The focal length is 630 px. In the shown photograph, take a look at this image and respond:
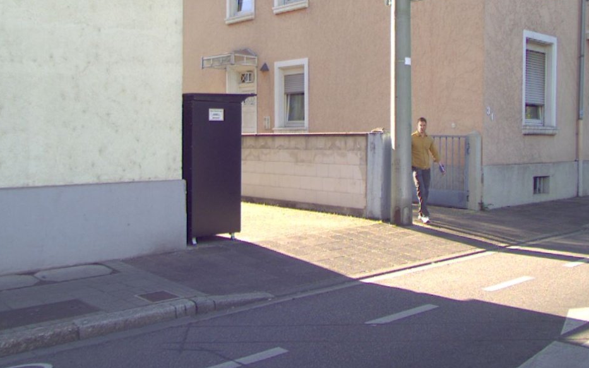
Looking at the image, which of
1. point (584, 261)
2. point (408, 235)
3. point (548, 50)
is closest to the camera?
point (584, 261)

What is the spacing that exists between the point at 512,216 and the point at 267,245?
5869 mm

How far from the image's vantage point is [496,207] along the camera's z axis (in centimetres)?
1335

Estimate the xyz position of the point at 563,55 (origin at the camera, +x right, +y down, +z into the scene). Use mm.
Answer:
(6527, -3033, 15740)

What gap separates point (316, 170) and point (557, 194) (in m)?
6.95

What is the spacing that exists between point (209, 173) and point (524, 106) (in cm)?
892

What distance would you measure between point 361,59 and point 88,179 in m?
9.74

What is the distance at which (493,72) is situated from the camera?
1343 centimetres

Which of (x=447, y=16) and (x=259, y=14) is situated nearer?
(x=447, y=16)

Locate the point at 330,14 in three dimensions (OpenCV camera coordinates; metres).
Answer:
(0.92, -4.22, 16.09)

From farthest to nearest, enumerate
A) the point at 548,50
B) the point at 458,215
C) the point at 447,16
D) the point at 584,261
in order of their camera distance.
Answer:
the point at 548,50
the point at 447,16
the point at 458,215
the point at 584,261

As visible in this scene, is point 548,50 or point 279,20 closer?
point 548,50

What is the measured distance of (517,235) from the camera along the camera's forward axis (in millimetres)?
10375

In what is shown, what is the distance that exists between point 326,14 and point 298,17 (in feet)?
3.28

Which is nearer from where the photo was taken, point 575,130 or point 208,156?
point 208,156

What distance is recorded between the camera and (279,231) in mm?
9377

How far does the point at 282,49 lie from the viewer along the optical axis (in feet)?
57.2

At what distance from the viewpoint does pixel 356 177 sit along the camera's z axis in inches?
448

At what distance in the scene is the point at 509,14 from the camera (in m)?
13.8

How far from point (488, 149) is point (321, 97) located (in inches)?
187

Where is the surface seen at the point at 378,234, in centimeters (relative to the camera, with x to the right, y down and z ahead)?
(124, 72, 958)

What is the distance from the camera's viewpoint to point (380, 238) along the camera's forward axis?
30.5 ft

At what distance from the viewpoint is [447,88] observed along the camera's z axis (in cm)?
1391
